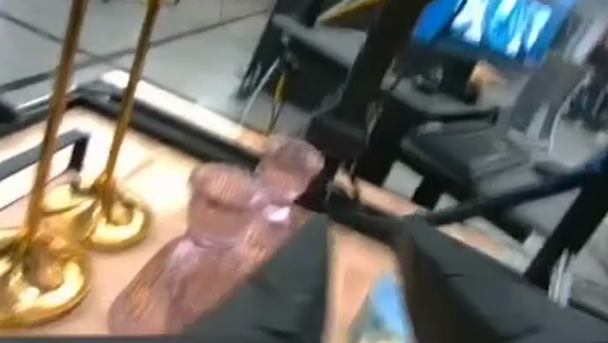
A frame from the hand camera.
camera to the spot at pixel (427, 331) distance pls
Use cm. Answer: 8.7 centimetres
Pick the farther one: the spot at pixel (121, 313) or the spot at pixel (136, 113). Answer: the spot at pixel (136, 113)
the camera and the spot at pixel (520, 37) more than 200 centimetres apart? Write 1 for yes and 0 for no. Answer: 0
